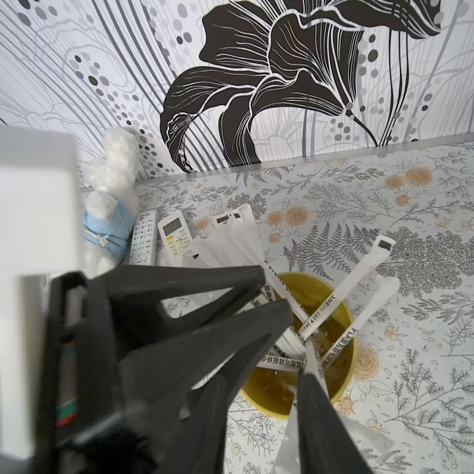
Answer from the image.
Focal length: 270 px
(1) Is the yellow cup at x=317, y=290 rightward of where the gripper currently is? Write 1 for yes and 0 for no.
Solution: 1
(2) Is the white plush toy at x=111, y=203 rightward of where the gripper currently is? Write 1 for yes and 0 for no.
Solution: 0
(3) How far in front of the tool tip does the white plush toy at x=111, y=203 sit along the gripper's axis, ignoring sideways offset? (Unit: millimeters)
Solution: Roughly 353 millimeters ahead of the tips.
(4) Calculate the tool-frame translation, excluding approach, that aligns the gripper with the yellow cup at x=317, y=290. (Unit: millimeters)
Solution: Move 52 millimeters right and 71 millimeters down.
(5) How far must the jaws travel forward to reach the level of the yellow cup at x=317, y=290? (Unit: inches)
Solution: Still 5.8 inches.
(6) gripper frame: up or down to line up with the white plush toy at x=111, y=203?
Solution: You'd move down.
